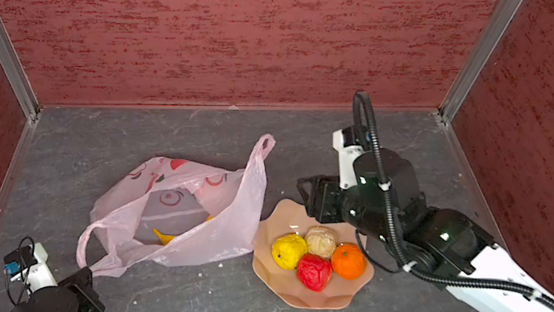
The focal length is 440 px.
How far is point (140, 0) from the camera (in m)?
1.001
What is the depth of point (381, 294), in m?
0.899
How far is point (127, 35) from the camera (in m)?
1.089
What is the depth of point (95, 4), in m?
1.017
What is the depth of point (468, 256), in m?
0.482
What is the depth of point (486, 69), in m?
1.119
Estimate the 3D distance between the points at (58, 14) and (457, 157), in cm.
110.6
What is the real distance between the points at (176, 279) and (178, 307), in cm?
5.8
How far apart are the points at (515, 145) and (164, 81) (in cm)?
87.2
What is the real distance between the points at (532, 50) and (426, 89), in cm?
29.4
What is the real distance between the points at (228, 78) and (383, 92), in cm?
44.1
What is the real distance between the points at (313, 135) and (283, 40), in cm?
26.9
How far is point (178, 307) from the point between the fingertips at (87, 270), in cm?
24.5
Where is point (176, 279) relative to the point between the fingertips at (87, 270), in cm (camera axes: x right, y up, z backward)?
12.7, -7.3, -19.9
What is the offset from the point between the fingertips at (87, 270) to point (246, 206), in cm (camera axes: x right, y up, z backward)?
26.8, 9.2, -10.3
